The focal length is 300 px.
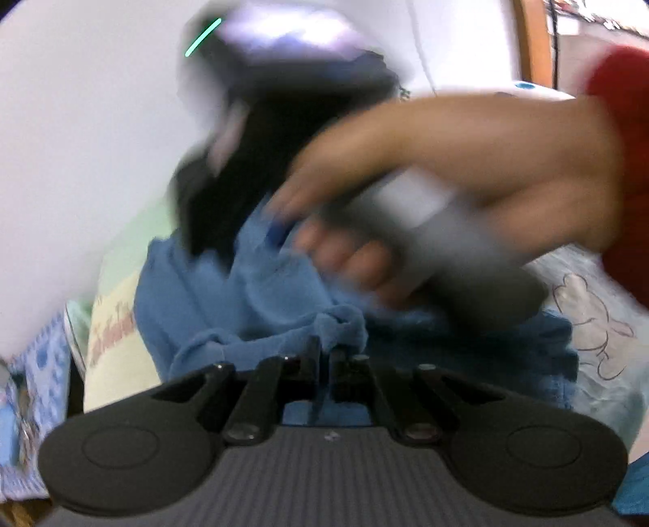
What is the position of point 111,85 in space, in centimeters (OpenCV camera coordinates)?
(-45.9, -38.4, 40.9)

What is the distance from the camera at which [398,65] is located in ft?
2.289

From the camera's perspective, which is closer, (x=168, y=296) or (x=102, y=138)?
(x=168, y=296)

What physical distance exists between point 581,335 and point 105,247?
84.7cm

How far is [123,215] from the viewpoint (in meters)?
0.571

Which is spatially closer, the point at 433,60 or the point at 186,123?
the point at 186,123

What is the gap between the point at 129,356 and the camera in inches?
12.05

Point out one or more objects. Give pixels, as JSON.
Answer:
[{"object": "blue garment", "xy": [276, 300]}]

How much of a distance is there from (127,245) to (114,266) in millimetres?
59

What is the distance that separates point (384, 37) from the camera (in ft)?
2.080

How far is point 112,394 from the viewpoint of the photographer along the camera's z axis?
0.895 feet

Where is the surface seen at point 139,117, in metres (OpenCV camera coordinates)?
(-0.412, -0.326, 0.484)

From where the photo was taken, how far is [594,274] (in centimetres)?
19.5

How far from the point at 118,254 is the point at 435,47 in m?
1.023

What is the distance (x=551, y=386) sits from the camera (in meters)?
0.145

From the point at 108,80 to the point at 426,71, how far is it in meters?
0.844

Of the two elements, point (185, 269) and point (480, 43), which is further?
point (480, 43)

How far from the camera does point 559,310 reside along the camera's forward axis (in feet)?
0.626
